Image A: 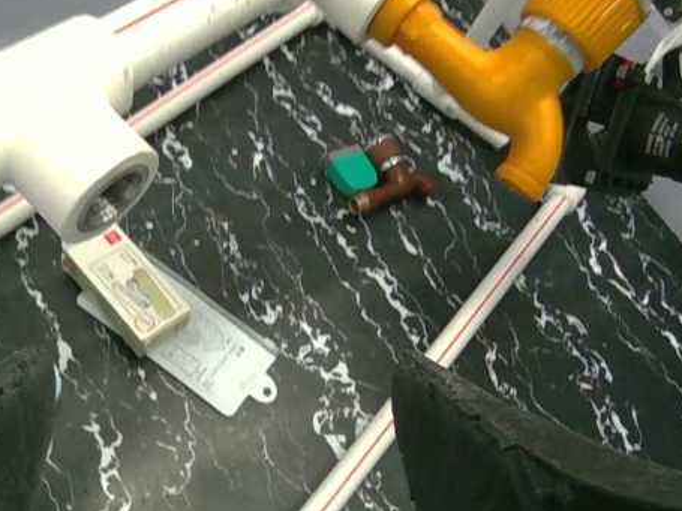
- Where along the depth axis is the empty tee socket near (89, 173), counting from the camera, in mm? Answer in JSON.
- {"estimate_mm": 168}
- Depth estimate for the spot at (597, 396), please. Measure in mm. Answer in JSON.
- {"estimate_mm": 688}
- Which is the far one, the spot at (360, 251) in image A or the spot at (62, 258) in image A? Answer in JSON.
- {"estimate": "spot at (360, 251) in image A"}
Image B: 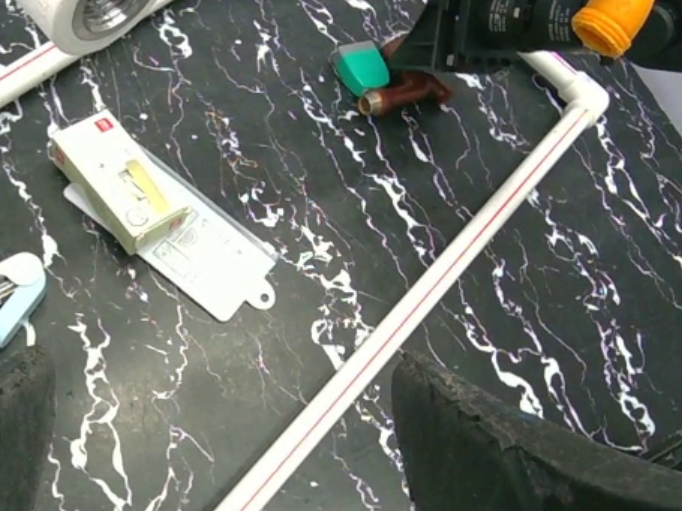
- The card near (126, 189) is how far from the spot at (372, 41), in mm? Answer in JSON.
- {"estimate_mm": 345}
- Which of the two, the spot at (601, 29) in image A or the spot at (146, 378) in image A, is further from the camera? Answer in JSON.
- {"estimate": "spot at (146, 378) in image A"}
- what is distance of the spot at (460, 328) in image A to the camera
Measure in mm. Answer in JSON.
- {"estimate_mm": 649}
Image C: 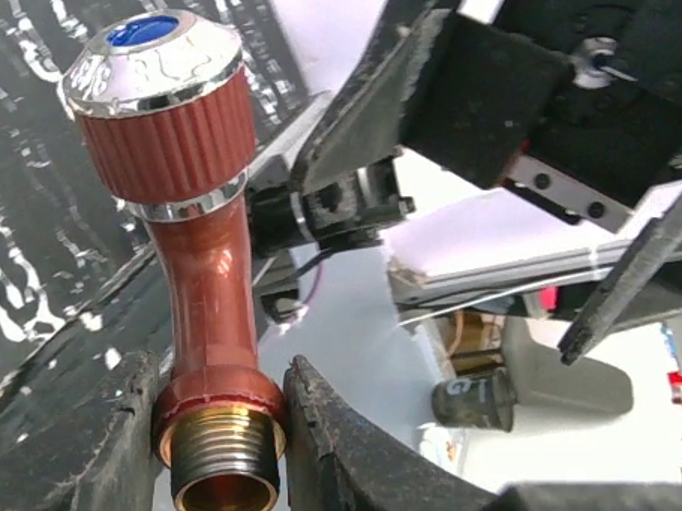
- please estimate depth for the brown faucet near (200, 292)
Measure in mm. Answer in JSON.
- {"estimate_mm": 141}
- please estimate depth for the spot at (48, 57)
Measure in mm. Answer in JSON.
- {"estimate_mm": 427}
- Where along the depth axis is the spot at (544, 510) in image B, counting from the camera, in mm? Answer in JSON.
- {"estimate_mm": 82}
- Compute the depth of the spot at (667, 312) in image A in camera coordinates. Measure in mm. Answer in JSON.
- {"estimate_mm": 781}
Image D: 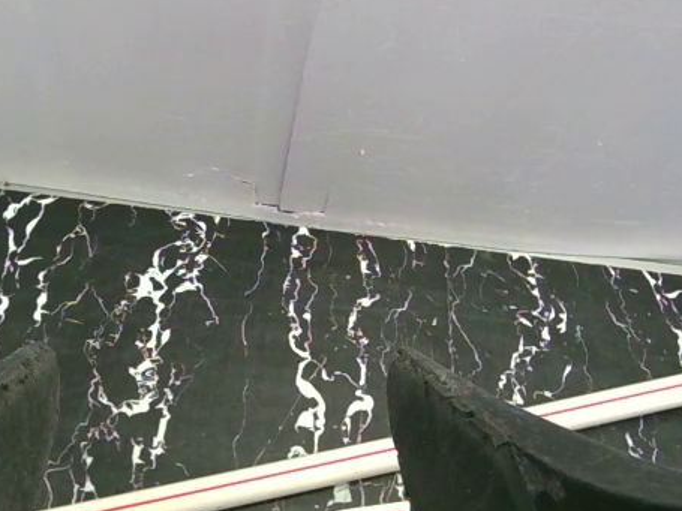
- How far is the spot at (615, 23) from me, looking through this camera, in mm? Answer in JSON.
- {"estimate_mm": 491}
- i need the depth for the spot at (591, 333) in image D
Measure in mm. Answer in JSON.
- {"estimate_mm": 617}
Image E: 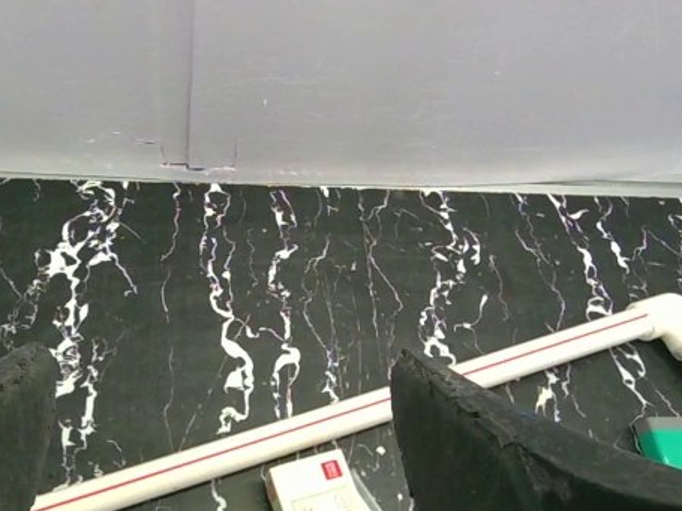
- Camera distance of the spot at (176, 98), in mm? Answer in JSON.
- {"estimate_mm": 532}
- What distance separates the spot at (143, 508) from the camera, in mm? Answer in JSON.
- {"estimate_mm": 435}
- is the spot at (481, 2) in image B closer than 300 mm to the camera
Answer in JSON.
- {"estimate": false}
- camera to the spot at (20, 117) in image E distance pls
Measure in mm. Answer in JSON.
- {"estimate_mm": 526}
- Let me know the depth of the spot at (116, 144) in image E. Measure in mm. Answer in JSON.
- {"estimate_mm": 567}
